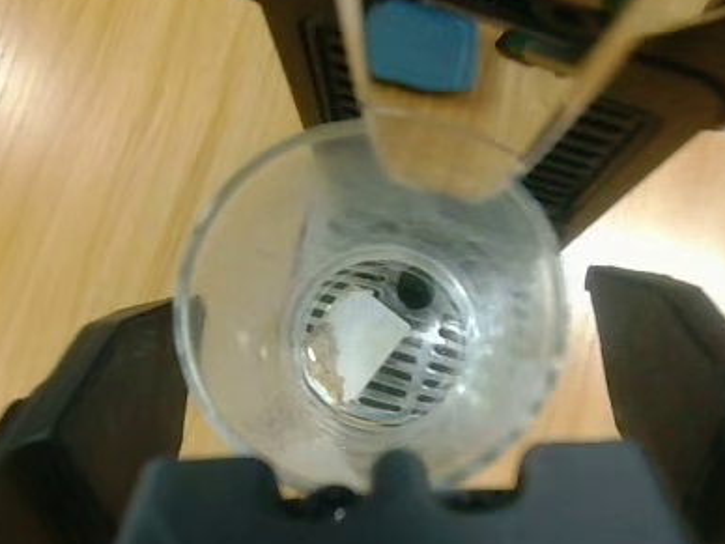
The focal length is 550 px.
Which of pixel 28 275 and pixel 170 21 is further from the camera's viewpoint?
pixel 170 21

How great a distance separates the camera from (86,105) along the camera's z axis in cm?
23.5

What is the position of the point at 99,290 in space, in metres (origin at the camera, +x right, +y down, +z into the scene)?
(-0.100, 0.008, 0.218)

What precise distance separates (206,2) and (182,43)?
0.020 meters

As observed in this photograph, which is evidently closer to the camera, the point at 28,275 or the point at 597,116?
the point at 597,116

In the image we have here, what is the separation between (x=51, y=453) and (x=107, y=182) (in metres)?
0.174

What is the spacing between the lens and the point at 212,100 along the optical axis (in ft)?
0.766

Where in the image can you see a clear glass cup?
(374, 329)

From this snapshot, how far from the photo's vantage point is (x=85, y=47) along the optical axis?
9.49 inches

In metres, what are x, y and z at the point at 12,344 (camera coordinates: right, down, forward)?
(-0.133, 0.028, 0.214)

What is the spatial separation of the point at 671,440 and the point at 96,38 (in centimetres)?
25.2

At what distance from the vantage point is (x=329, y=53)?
0.382 ft

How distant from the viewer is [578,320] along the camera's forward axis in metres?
0.209

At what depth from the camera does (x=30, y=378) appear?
0.693 ft

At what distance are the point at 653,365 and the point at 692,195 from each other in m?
0.149

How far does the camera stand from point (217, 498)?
53 millimetres

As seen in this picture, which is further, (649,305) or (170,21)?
(170,21)

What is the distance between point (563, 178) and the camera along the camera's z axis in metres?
0.133
